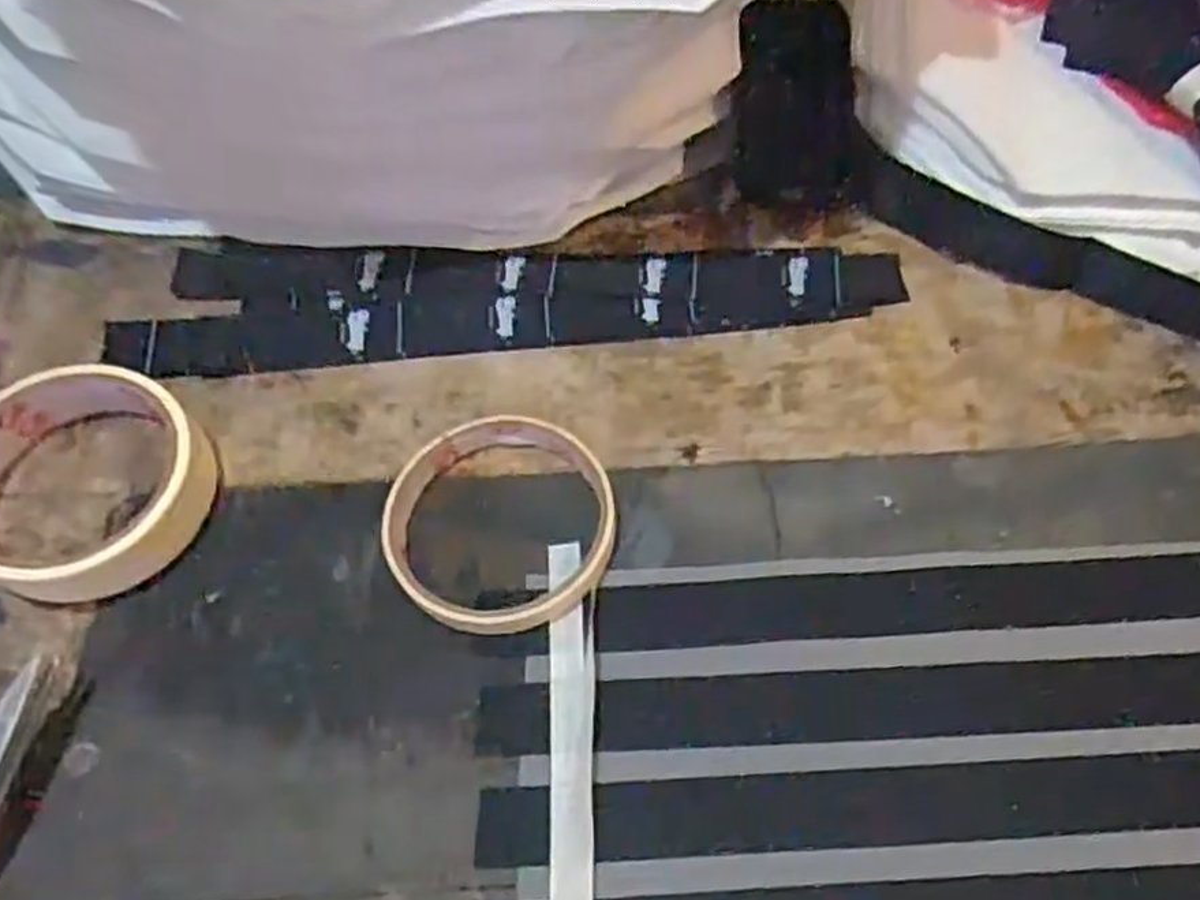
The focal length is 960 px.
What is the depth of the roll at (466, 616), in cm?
36.2
